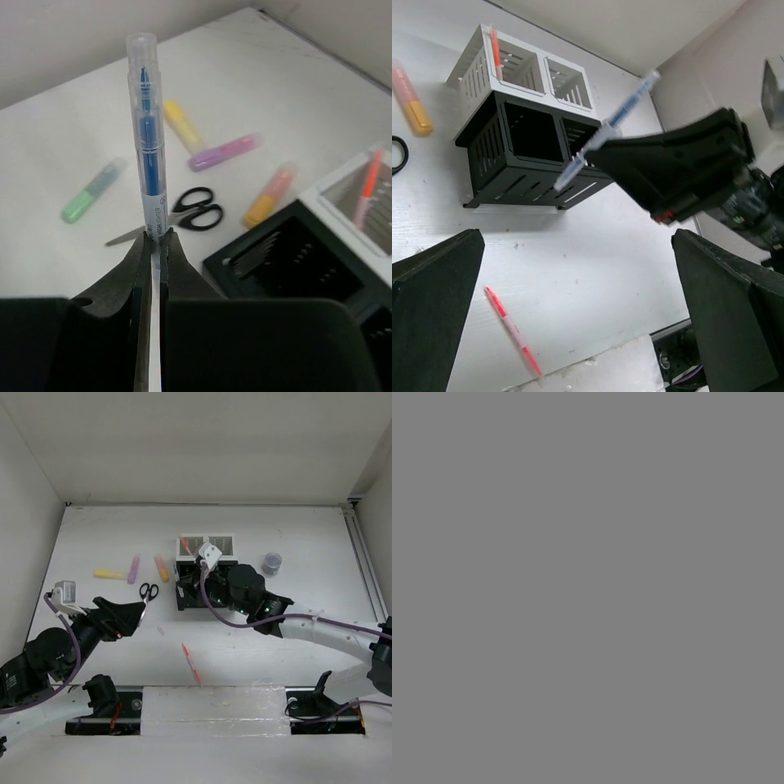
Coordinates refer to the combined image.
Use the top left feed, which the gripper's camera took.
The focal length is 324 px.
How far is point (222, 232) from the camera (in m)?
0.412
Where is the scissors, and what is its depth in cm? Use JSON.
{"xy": [186, 211], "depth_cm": 42.7}
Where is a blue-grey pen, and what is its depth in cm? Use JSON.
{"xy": [147, 163], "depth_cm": 11.2}
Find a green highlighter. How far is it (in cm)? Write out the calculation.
Location: (88, 196)
Edge pixels: (64, 221), (123, 160)
Span in the image = √((123 - 64)² + (221 - 160)²) = 85 px
Real span ≈ 12.3 cm
Distance = focal length × real span / span in the image = 324 × 12.3 / 85 = 46.9 cm
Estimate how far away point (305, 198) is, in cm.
28.4
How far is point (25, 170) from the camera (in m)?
0.489
